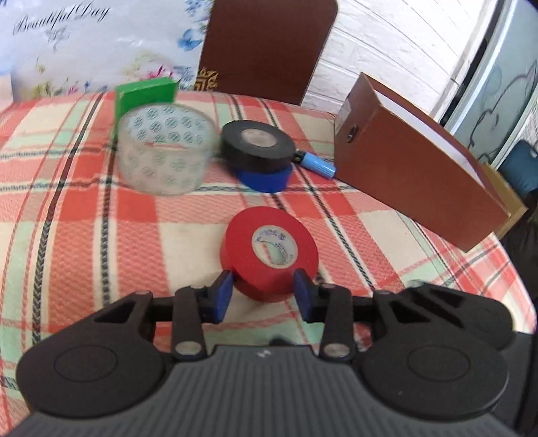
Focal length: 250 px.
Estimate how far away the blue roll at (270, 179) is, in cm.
25.0
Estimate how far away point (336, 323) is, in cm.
7.2
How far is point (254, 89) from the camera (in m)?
0.399
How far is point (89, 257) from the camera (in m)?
0.137
